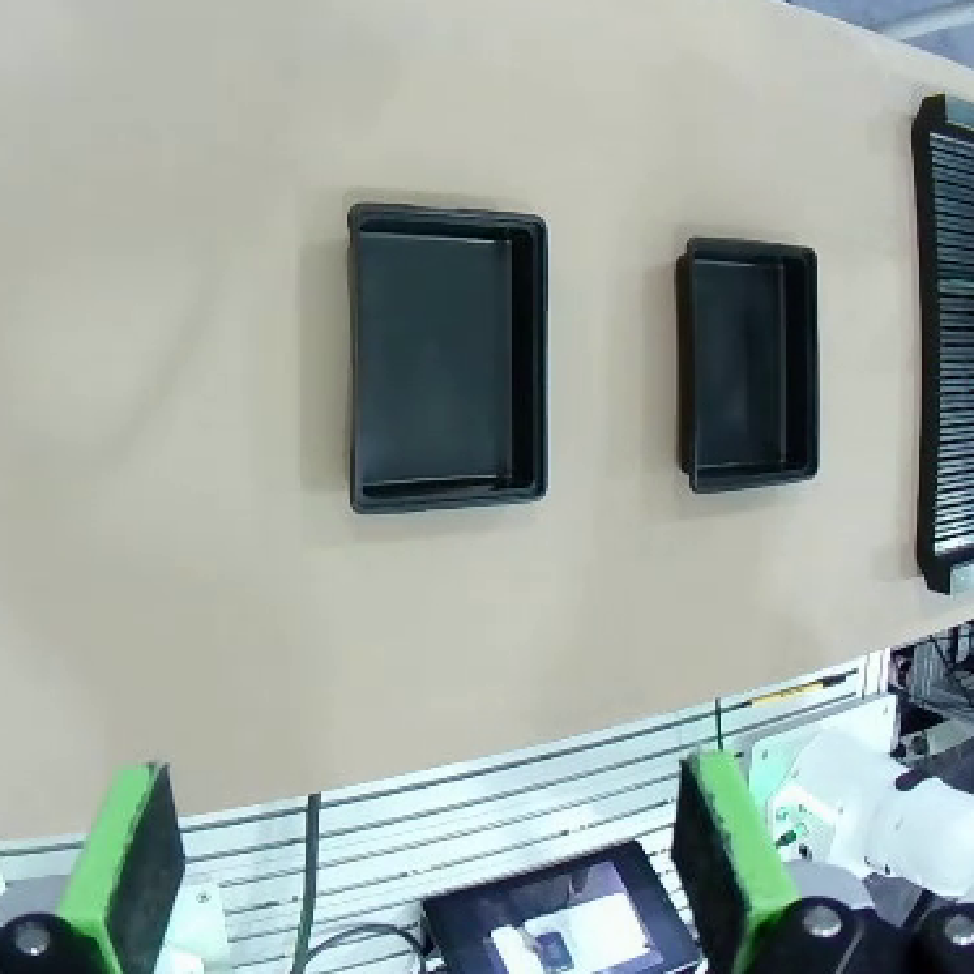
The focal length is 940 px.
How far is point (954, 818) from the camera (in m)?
0.803
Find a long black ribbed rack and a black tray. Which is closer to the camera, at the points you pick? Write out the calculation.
Long black ribbed rack: at (967, 150), depth ~ 78.2 cm
Black tray: at (445, 283), depth ~ 60.8 cm
Depths: 60.8 < 78.2
Closer to the camera: black tray
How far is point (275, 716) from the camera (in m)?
0.604
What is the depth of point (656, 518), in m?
0.706
